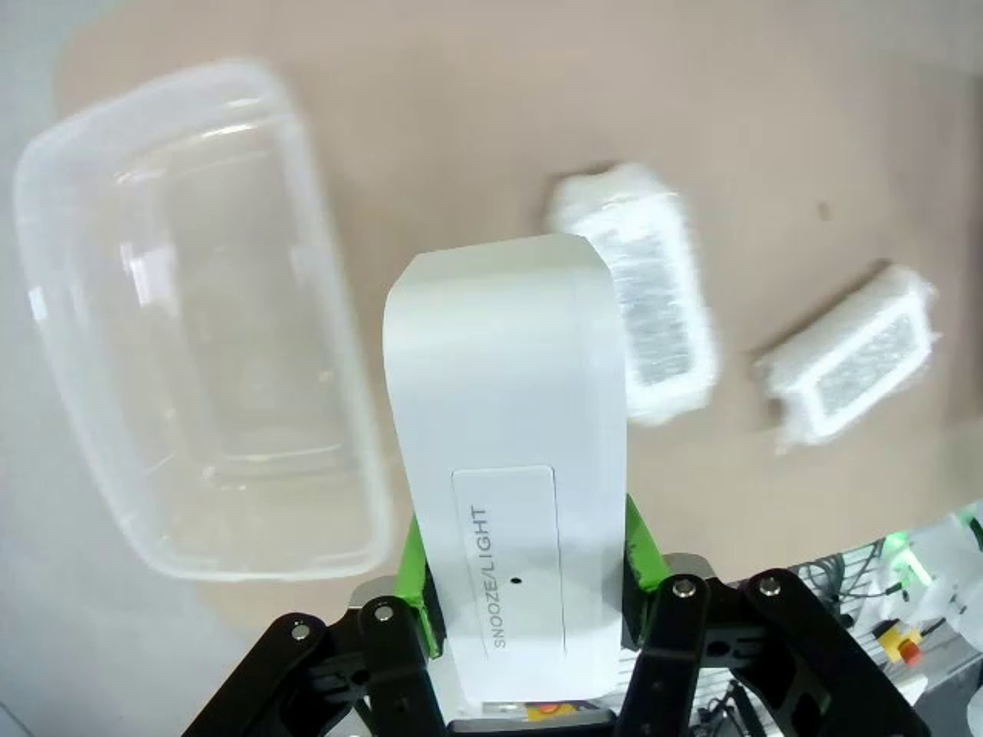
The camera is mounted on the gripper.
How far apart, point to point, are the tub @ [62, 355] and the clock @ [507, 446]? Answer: roughly 33.9 cm
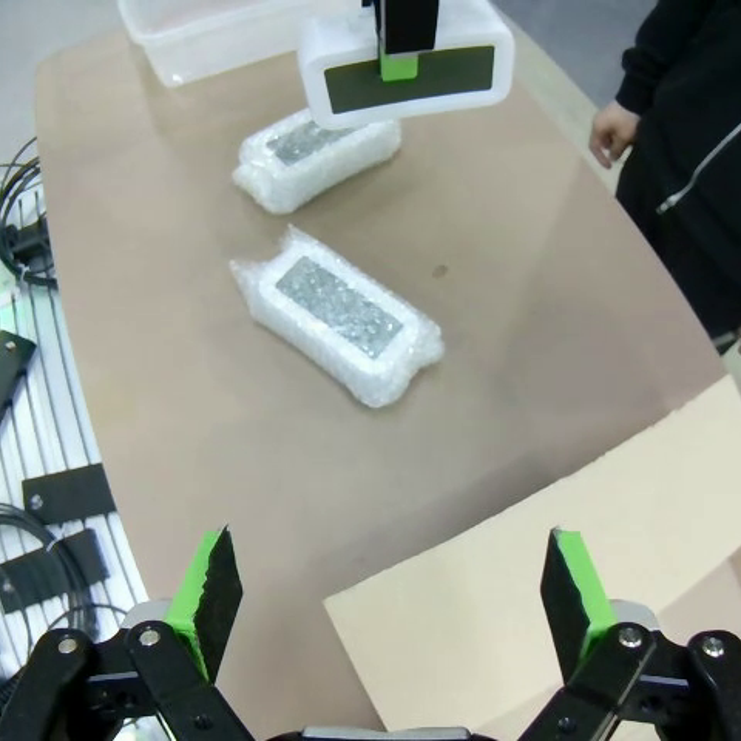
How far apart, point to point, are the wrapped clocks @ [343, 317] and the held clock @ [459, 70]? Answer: roughly 21.6 cm
